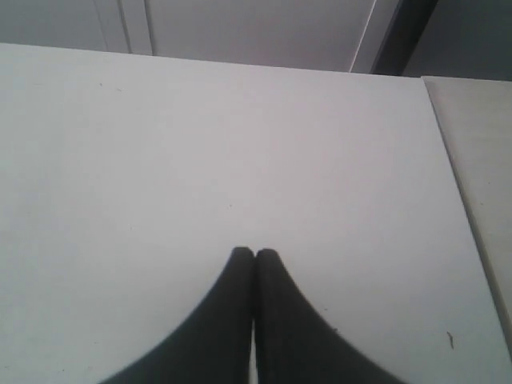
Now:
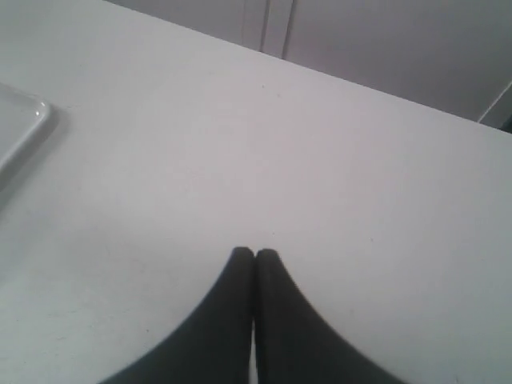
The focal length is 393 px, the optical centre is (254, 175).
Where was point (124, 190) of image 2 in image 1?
out of view
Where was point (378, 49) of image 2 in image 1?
[240, 22]
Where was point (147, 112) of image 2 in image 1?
out of view
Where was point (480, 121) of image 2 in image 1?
[353, 64]
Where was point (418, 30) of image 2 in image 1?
out of view
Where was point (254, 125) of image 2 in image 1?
[102, 128]
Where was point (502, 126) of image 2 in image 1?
[373, 64]
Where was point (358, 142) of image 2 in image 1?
[210, 116]
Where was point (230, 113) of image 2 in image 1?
[74, 123]
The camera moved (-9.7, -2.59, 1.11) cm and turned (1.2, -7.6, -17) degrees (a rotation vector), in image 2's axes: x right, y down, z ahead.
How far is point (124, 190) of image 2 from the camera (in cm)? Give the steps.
Same point in image 1: out of view, so can't triangulate
Depth: about 42.3 cm
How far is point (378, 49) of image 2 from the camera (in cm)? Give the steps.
Same point in image 1: (240, 22)
Lens distortion: small
Corrected for the turn = (240, 22) rotated by (-1.2, 7.6, 17) degrees = (336, 40)
Shift in x = 336 - 378 = -42 px
Pixels from centre = 336 - 254 = 82 px
Depth = (focal length * move right - pixels from centre * move ahead) / shift = (393 * (-9.7) - 82 * 1.11) / (-42) = (-3812.1 - 91.02) / (-42) = -3903.12 / (-42) = 92.9 cm
